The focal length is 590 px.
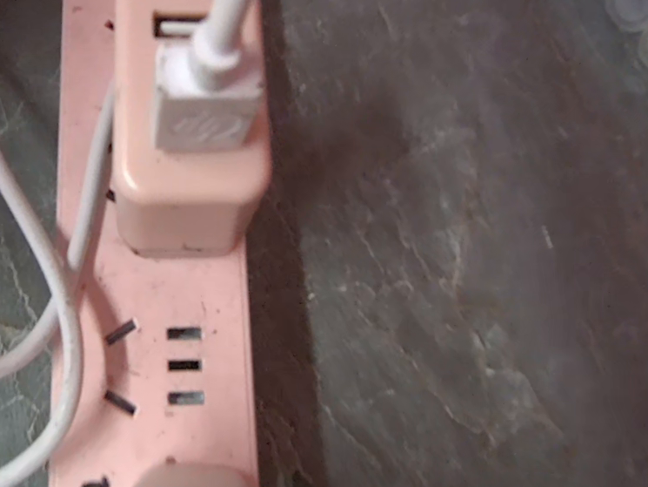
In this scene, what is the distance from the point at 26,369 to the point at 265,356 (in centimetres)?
6.3

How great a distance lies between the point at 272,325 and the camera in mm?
163

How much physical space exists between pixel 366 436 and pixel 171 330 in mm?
64

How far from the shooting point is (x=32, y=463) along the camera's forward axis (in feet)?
0.347

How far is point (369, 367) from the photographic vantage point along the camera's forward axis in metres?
0.169

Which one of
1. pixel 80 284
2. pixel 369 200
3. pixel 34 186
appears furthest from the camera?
pixel 369 200

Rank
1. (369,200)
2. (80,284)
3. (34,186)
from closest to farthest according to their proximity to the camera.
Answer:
(80,284) → (34,186) → (369,200)

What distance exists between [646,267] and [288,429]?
0.114 meters

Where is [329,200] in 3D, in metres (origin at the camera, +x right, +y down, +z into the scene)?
(0.000, -0.012, 0.175)

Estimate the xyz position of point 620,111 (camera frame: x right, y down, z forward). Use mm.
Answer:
(87, -40, 208)

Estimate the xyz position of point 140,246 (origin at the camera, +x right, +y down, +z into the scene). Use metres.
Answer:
(-0.038, 0.001, 0.115)

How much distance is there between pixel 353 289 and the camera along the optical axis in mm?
172

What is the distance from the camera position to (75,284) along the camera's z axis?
0.120 metres

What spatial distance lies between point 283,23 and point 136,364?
0.110 m

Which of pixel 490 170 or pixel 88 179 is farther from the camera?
pixel 490 170

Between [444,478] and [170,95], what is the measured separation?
131mm

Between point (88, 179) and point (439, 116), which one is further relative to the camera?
point (439, 116)

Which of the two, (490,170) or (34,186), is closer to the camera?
(34,186)

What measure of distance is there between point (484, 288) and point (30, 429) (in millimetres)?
129

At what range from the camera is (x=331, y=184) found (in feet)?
0.578

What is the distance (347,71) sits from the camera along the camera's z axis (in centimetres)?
18.5

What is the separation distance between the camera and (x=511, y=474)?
17.5cm

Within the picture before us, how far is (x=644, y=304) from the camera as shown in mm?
196
